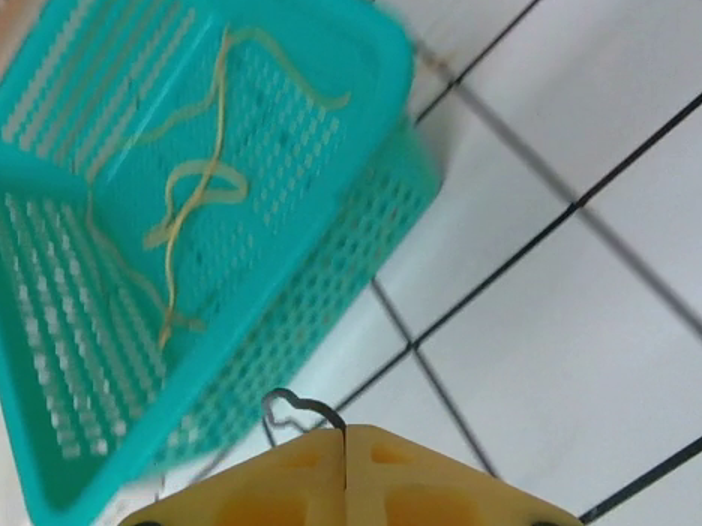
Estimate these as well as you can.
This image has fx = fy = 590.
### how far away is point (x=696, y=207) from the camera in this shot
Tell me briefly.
The camera is separated from point (x=696, y=207) by 23.1 cm.

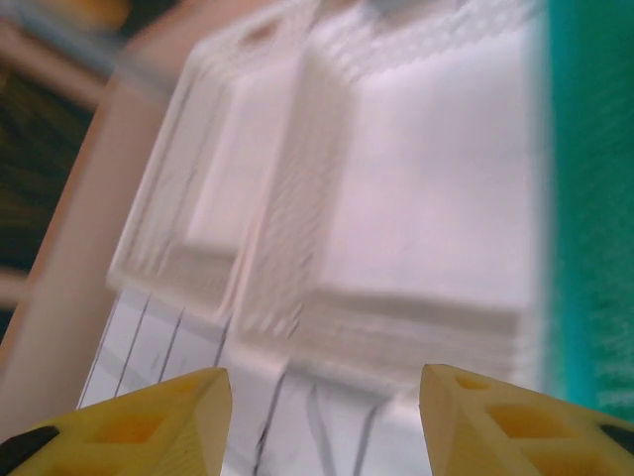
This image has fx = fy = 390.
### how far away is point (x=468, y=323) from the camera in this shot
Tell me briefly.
The camera is separated from point (x=468, y=323) by 26.6 cm.

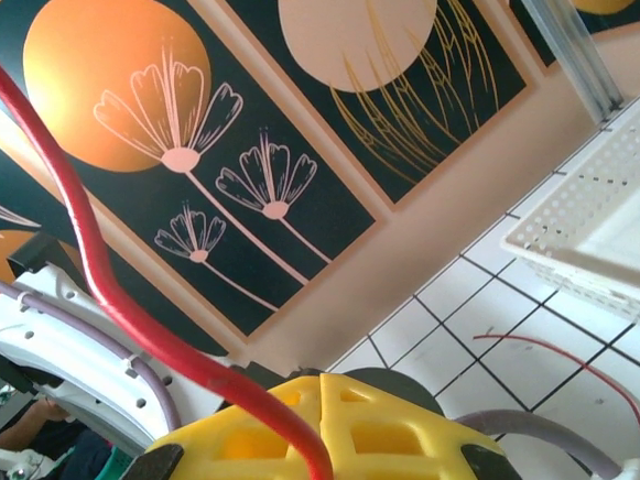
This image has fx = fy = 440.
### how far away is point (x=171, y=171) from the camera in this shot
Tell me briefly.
The camera is separated from point (x=171, y=171) by 68.0 cm.

